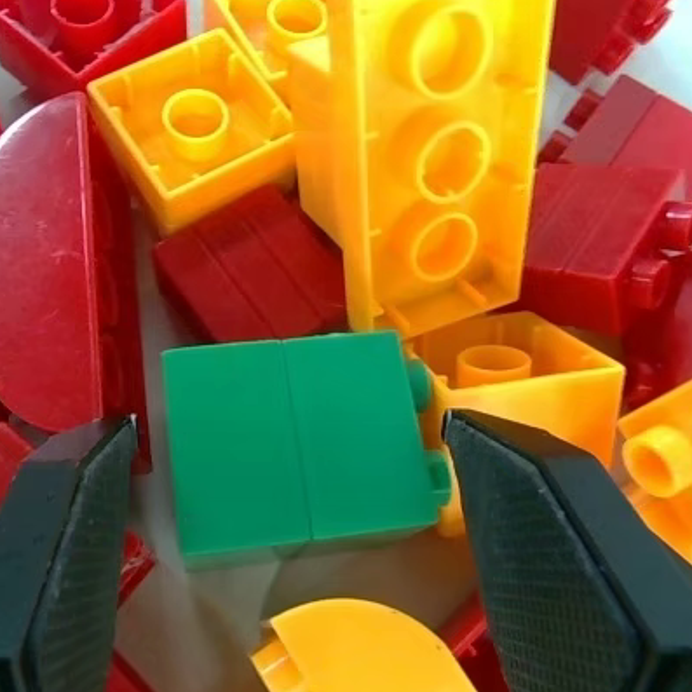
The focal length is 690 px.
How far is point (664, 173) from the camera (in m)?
0.123
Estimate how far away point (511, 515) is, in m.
0.080
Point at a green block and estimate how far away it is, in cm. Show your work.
Pixel: (232, 440)
Endpoints: (217, 345), (247, 552)
Apparent span = √((247 - 217)² + (552 - 345)²) = 209 px
Physical span ≈ 3.2 cm
Depth = focal length × physical span / apparent span = 690 × 3.2 / 209 = 10.6 cm
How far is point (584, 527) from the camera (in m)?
0.067
